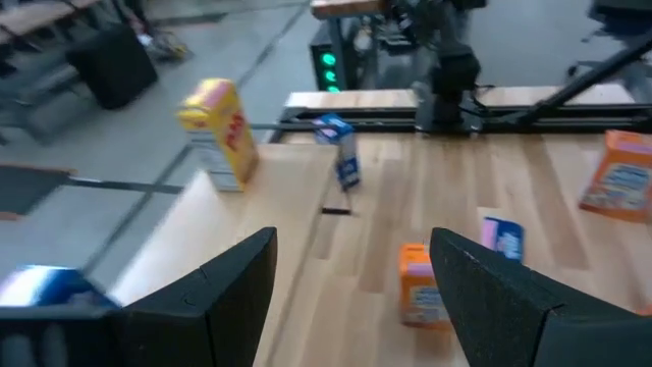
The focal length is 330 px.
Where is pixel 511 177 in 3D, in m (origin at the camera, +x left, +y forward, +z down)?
(-0.322, 0.574, -0.015)

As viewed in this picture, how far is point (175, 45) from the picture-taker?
12.489 feet

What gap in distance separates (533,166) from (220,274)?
64.6cm

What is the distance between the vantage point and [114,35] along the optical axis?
2839 mm

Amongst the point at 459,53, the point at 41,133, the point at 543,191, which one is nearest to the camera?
the point at 543,191

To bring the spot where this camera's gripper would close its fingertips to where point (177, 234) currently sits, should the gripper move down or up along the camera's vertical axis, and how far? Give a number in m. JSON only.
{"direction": "down", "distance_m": 0.039}

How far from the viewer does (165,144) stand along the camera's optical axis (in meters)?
2.470

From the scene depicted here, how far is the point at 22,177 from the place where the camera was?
244.2 centimetres

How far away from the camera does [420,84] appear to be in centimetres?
80.2

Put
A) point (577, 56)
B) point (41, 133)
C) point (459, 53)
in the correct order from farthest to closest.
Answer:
point (41, 133) → point (577, 56) → point (459, 53)

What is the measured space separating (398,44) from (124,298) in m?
2.617

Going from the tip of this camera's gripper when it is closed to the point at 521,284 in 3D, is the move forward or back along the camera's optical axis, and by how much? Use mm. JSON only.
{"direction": "back", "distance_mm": 41}

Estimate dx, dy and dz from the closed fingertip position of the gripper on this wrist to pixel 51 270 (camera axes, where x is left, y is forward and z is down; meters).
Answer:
(0.196, 0.109, 0.037)

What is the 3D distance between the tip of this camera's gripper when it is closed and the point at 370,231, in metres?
0.437

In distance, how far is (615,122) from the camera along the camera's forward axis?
23.97 inches

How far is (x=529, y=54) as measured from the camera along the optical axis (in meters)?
2.402

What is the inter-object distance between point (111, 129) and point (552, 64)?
11.267ft

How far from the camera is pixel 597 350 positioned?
0.049 meters

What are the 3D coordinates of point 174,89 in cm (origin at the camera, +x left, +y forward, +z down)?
(147.9, 316.4, -93.7)

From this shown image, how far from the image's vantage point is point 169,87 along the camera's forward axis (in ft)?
10.562

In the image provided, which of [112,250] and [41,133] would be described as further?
[41,133]

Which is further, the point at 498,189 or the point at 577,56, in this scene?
the point at 577,56

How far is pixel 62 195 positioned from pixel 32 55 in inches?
67.76

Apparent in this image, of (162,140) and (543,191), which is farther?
(162,140)

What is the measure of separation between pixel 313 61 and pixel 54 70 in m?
2.553

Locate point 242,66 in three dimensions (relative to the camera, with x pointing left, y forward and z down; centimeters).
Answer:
(86.2, 332.9, -121.0)

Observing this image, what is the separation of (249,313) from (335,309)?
401 millimetres
